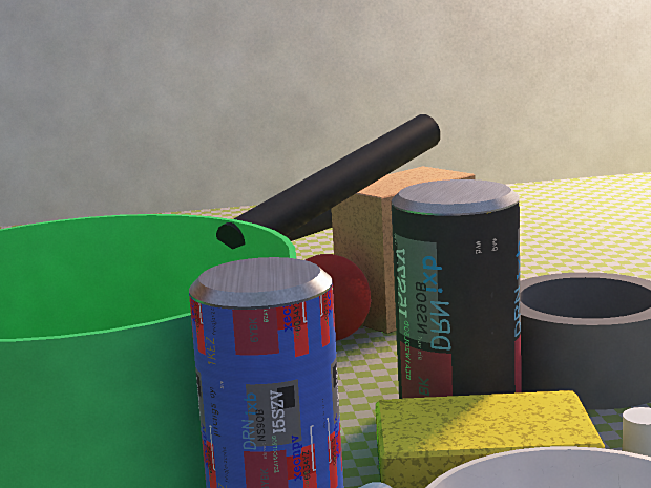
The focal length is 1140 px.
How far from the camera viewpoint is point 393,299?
29.34 inches

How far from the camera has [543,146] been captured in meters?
1.163

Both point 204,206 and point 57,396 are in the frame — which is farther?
point 204,206

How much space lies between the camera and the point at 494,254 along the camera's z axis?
0.571 meters

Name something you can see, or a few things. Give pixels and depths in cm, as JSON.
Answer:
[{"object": "cap", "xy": [645, 431], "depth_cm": 54.4}, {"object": "pot", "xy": [72, 388], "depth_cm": 42.6}, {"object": "can", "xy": [457, 289], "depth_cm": 57.1}]

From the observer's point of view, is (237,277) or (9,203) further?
(9,203)

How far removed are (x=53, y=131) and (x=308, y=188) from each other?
54.4 centimetres

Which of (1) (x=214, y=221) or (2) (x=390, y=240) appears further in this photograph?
(2) (x=390, y=240)

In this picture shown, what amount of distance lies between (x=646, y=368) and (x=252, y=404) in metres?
0.287

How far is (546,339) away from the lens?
24.16 inches

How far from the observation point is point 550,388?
2.032 ft

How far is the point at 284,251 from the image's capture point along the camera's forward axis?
0.541 m

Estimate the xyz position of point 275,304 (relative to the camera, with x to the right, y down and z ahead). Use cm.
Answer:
(-1.7, 2.1, 39.6)

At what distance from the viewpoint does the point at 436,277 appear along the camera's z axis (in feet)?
1.878

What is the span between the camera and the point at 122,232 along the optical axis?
611mm

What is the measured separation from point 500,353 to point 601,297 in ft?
0.412

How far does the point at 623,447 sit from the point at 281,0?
0.657m

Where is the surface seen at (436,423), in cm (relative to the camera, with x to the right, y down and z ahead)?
(5.3, 8.5, 54.1)
